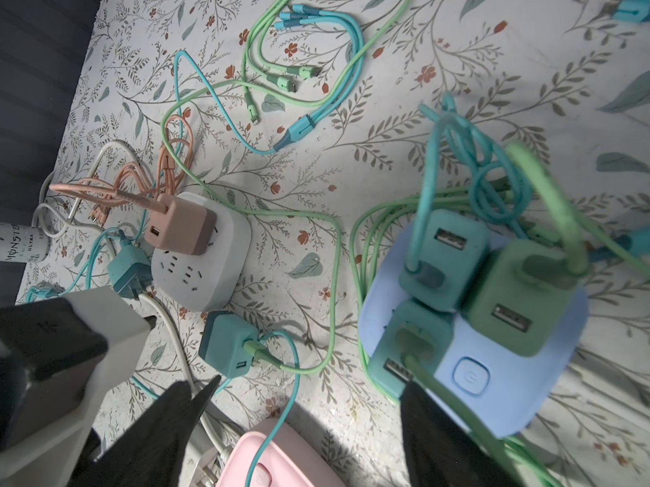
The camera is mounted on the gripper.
how far away is the blue socket at (524, 383) from the camera in this shot
A rough figure will do. Spell it out. one hundred fifty-two millimetres
how far away is point (561, 112) from the camera in this shot
A rough figure will do. Spell it out. one hundred eighty-seven millimetres
how far away is point (161, 13) from the camera in this shot
A rough figure will do. Spell it out. three hundred seventy-eight millimetres
how far away is point (182, 280) from the camera in this shot
A rough figure will do. Spell it out. two hundred fifty-six millimetres
how far away is point (381, 179) from the camera in this shot
A rough figure will do. Spell it out. two hundred twenty-five millimetres
how far away is point (233, 257) from the camera in this shot
A rough figure will do. Spell it out. two hundred forty-eight millimetres
How much distance separates the camera from point (627, 236)? A rough figure will do. Spell it out. one hundred sixty millimetres
What's the range from the camera to point (587, 113)? A rough figure will do. Spell it out. one hundred eighty-two millimetres
